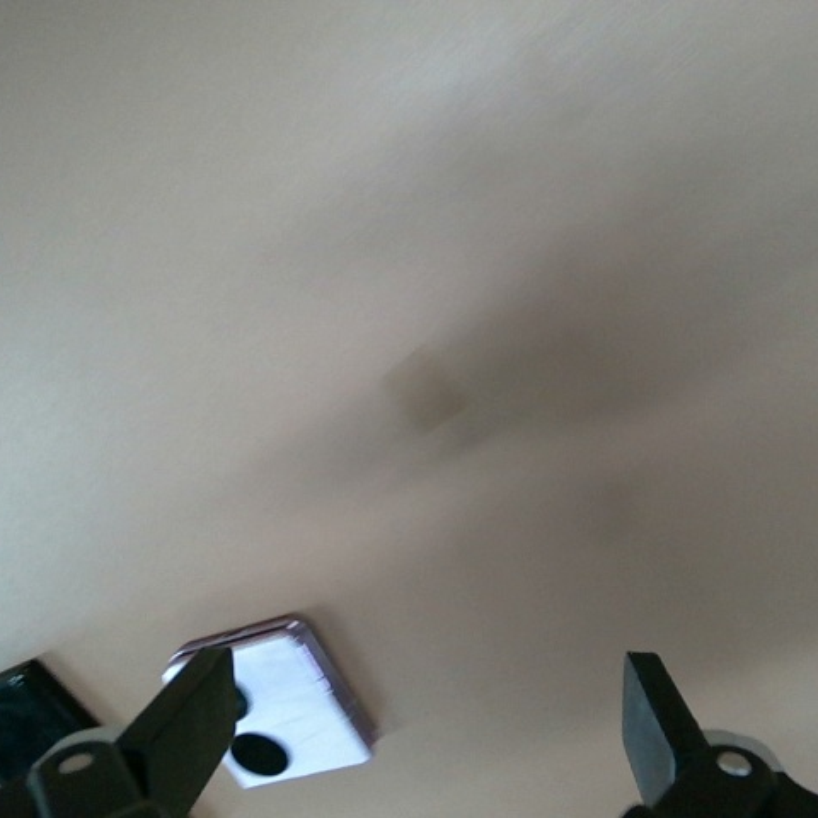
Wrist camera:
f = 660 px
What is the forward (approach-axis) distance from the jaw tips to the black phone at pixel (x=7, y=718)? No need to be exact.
Still 17 cm.
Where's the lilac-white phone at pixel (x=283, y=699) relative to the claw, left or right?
I'd say left.
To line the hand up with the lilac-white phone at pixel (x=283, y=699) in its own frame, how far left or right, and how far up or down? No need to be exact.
Move 8 cm left and 8 cm down.
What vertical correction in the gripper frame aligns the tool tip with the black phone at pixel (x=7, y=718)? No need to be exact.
The gripper should go 11 cm down.
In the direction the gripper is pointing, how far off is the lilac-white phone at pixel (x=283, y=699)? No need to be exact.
14 cm or so.
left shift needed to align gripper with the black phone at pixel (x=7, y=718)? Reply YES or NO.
YES.
